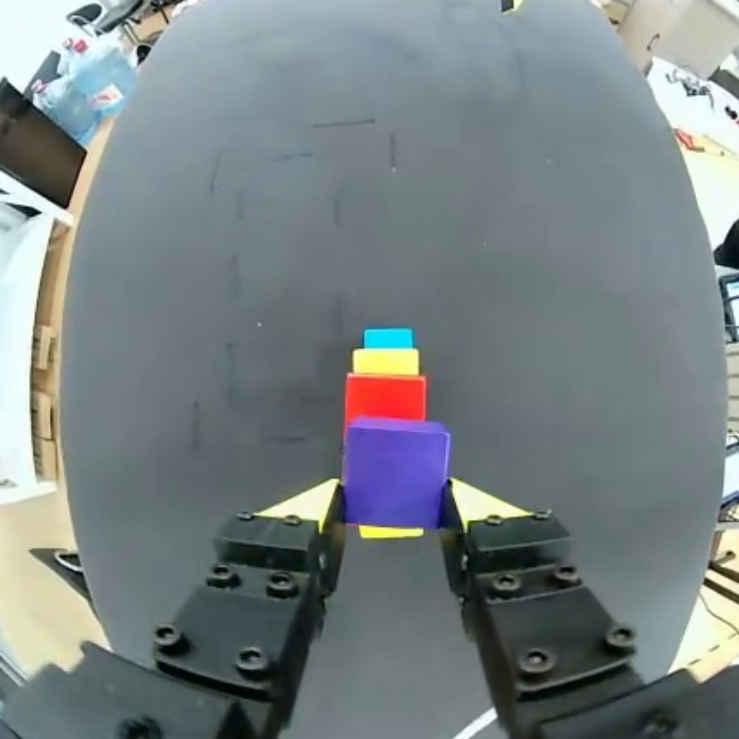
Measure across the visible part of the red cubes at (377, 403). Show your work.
Real size ~ 3.0 cm
Edges: (346, 403), (425, 403)
Size in the image = 425 - 346 = 79 px
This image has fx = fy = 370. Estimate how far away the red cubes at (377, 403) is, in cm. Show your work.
Depth = focal length * real size / size in the image = 370 * 3.0 / 79 = 14.1 cm
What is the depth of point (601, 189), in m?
0.276
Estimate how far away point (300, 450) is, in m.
0.252
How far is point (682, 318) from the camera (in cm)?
26.3
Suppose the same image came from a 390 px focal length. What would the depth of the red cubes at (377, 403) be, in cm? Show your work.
Depth = focal length * real size / size in the image = 390 * 3.0 / 79 = 14.8 cm
